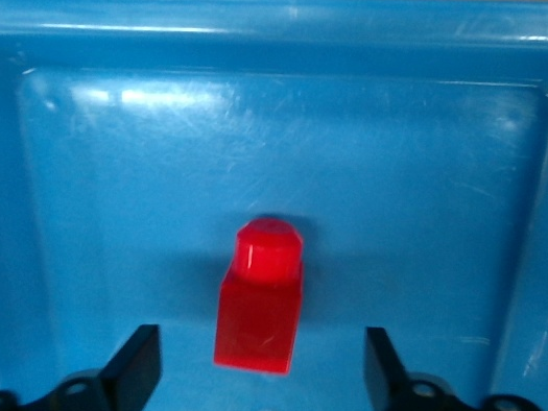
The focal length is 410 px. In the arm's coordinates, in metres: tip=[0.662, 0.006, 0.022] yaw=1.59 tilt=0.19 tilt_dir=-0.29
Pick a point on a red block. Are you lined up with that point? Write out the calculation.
Red block: at (260, 308)
Where the gripper would land: (261, 355)
Gap right in the image ≈ 0.001 m
Gap up in the image ≈ 0.024 m
Image right, in the arm's axes = (cos(yaw), sin(yaw)) = (cos(1.59), sin(1.59)) = (-0.019, 1.000)
Image up, in the arm's axes = (-sin(yaw), cos(yaw)) = (-1.000, -0.019)
Move = gap right · image right + gap up · image up = 0.001 · (-0.019, 1.000) + 0.024 · (-1.000, -0.019) = (-0.024, 0.001) m
Target = tip + move = (0.662, 0.006) + (-0.024, 0.001) = (0.638, 0.007) m
Length of the move = √((-0.024)² + 0.001²) = 0.024 m
Lined up (within 0.02 m)? 0.024 ≥ 0.02, so no
